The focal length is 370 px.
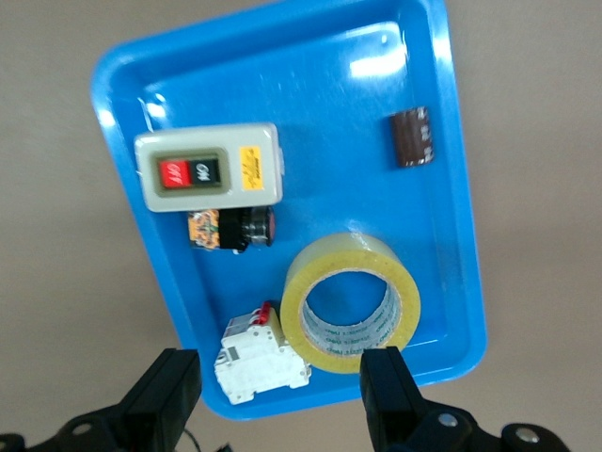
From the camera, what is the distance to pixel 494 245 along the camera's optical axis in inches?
12.92

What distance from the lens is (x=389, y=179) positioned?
311 mm

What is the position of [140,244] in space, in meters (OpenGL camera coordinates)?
(-0.148, -0.013, -0.330)

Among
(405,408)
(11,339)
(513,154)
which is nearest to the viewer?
(405,408)

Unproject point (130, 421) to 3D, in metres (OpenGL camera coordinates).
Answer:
(-0.049, -0.054, -0.102)

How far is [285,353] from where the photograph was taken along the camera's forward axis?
0.315 m

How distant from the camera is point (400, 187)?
1.026 feet

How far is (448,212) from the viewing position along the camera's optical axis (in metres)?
0.297

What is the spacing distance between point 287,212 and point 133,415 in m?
0.231

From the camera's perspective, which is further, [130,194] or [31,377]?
[31,377]

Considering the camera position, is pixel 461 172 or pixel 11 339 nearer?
pixel 461 172

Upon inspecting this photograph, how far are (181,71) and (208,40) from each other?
40 millimetres

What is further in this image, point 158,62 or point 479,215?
point 479,215

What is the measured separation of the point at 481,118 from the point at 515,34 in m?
0.066

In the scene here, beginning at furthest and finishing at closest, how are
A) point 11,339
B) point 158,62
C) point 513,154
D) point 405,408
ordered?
point 11,339 → point 513,154 → point 158,62 → point 405,408

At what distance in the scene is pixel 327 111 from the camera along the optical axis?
296 millimetres

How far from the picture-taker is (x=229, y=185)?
261 millimetres

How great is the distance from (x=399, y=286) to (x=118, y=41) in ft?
0.963

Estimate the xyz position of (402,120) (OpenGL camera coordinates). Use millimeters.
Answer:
(75, 84, -278)

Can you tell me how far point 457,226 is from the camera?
0.961 feet

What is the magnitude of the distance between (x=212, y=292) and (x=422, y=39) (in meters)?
0.273

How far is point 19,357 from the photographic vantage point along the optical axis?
1.188 feet

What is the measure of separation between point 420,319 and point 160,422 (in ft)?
0.946
